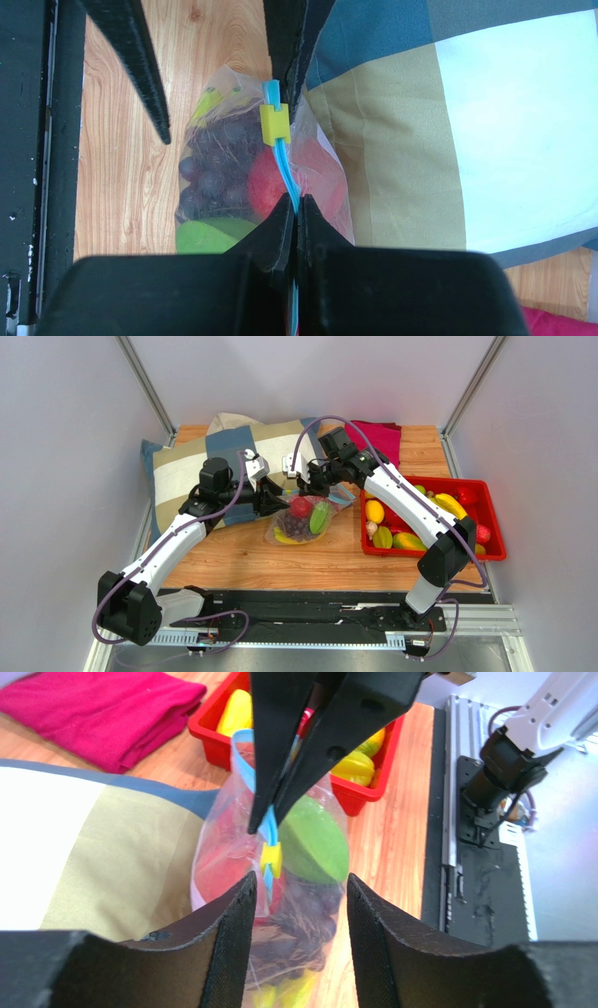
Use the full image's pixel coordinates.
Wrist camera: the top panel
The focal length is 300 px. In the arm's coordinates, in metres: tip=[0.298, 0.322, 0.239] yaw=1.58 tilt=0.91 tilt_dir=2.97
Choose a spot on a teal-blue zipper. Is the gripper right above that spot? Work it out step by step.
Teal-blue zipper: pixel (280, 157)
Spot straight below the gripper: (256, 182)
Offset right in the picture ≈ -0.013 m (as if seen from straight overhead; perspective puts the point's pixel right of the landing spot)
Offset up in the picture ≈ 0.020 m
Picture right, in the arm's axes = (cos(yaw), sin(yaw)) = (cos(1.58), sin(1.58)) = (-0.009, 1.000)
Picture up, in the arm's axes = (-sin(yaw), cos(yaw)) = (-1.000, -0.009)
Move = offset right × picture right + offset up × picture up = -0.013 × (-0.009, 1.000) + 0.020 × (-1.000, -0.009) = (-0.020, -0.013) m
New position = tip + move = (0.298, 0.322) + (-0.020, -0.013) = (0.278, 0.309) m
Distance to move = √((-0.020)² + (-0.013)²) = 0.024 m
Lined up (within 0.02 m)? 0.024 ≥ 0.02, so no
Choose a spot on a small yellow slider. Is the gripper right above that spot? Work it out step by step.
Small yellow slider: pixel (274, 120)
Spot straight below the gripper: (256, 182)
Offset right in the picture ≈ -0.016 m (as if seen from straight overhead; perspective puts the point's pixel right of the landing spot)
Offset up in the picture ≈ 0.033 m
Picture right, in the arm's axes = (cos(yaw), sin(yaw)) = (cos(1.58), sin(1.58)) = (-0.009, 1.000)
Picture up, in the arm's axes = (-sin(yaw), cos(yaw)) = (-1.000, -0.009)
Move = offset right × picture right + offset up × picture up = -0.016 × (-0.009, 1.000) + 0.033 × (-1.000, -0.009) = (-0.033, -0.016) m
New position = tip + move = (0.298, 0.322) + (-0.033, -0.016) = (0.265, 0.306) m
Distance to move = √((-0.033)² + (-0.016)²) = 0.037 m
Lined up (within 0.02 m)? 0.037 ≥ 0.02, so no
